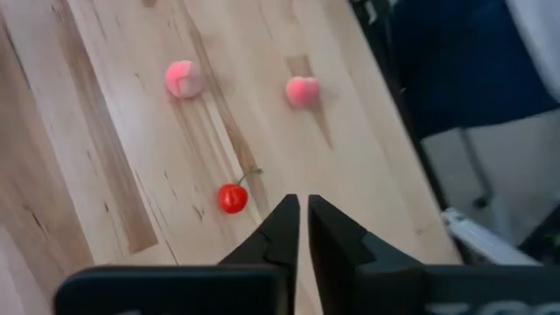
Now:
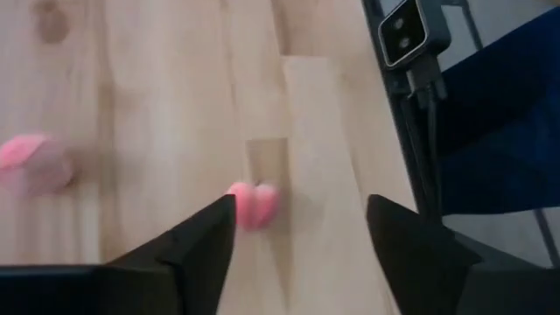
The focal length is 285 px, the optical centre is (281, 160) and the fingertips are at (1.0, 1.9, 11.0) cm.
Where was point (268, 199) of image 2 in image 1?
[311, 85]
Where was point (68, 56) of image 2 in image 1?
[163, 14]
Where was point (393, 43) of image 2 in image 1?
out of view
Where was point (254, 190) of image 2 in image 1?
[304, 81]
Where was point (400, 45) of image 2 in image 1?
out of view
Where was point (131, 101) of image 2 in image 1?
[212, 41]
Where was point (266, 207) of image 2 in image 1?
[313, 90]
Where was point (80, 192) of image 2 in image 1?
[203, 98]
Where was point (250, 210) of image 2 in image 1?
[305, 93]
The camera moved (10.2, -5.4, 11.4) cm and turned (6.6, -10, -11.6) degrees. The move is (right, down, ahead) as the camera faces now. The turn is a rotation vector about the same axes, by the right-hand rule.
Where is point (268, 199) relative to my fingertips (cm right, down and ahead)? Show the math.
Same point in image 1: (311, 85)
Lens distortion: small
Corrected for the turn = (311, 85) rotated by (-6.6, 10, 11.6) degrees = (373, 130)
Shift in x = 373 − 268 = 105 px
Pixels from centre = 373 − 281 = 92 px
Depth = (focal length × move right − pixels from centre × move ahead) / shift = (285 × 10.2 − 92 × 11.4) / 105 = (2907 − 1048.8) / 105 = 1858.2 / 105 = 17.7 cm
Right of the camera = (x − centre x) × depth / focal length = (268 − 281) × 17.7 / 285 = -0.8 cm
Down from the camera = (y − centre y) × depth / focal length = (199 − 160) × 17.7 / 285 = 2.4 cm
From the fingertips = (right, down, depth) − fingertips = (-0.8, 2.4, 17.7) − (1.0, 1.9, 11.0) = (-1.8, 0.5, 6.7) cm
If I closed now, would that point be between the fingertips? no
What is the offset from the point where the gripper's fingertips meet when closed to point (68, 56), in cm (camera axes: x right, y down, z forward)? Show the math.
Same point in image 1: (163, 14)
Lens distortion: small
Corrected for the turn = (163, 14) rotated by (-6.6, 10, 11.6) degrees = (247, 45)
Shift in x = 247 − 68 = 179 px
Pixels from centre = 247 − 281 = -34 px
Depth = (focal length × move right − pixels from centre × move ahead) / shift = (285 × 10.2 − (-34) × 11.4) / 179 = (2907 − (-387.6)) / 179 = 3294.6 / 179 = 18.4 cm
Right of the camera ≈ -14.0 cm
Down from the camera ≈ -6.8 cm
From the fingertips = (right, down, depth) − fingertips = (-14.0, -6.8, 18.4) − (1.0, 1.9, 11.0) = (-15.0, -8.7, 7.4) cm
If I closed now, would that point be between the fingertips? no
